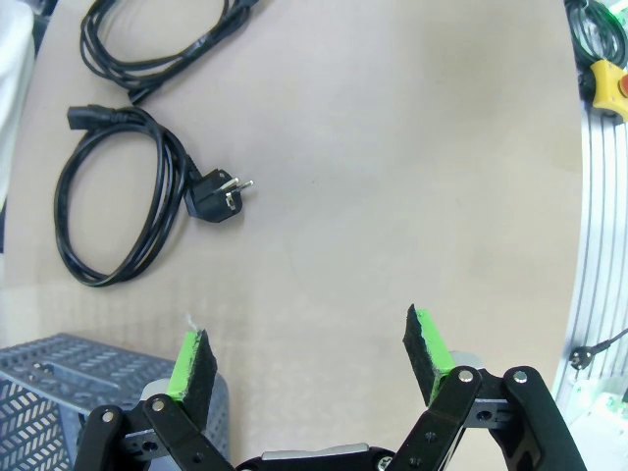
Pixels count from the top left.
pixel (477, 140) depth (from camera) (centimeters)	27
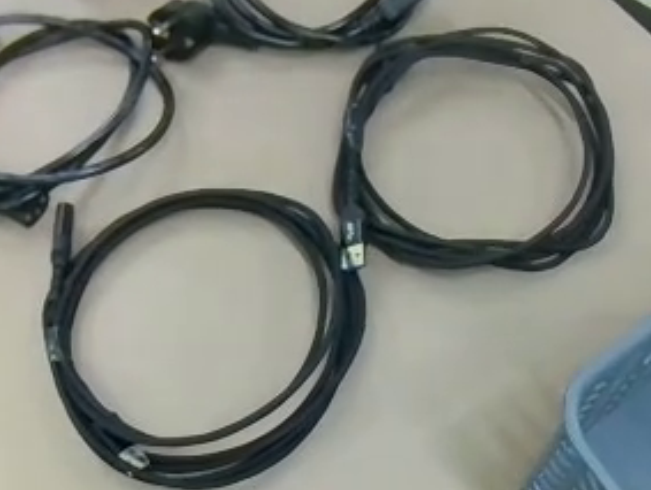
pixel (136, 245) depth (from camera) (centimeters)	46
